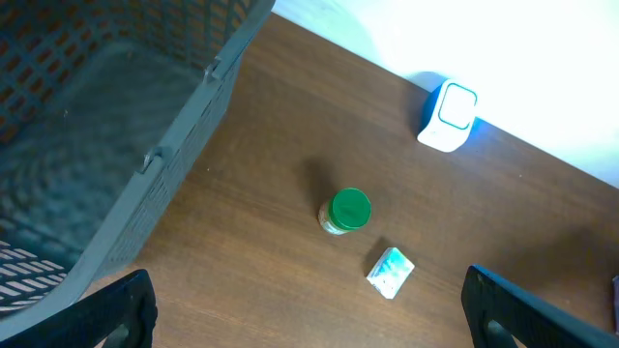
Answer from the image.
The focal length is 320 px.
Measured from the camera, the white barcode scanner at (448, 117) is 63.7 cm away.
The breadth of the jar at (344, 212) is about 6.4 cm.
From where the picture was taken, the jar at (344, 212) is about 49.9 cm away.
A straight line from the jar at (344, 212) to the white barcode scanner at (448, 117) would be 31.8 cm long.
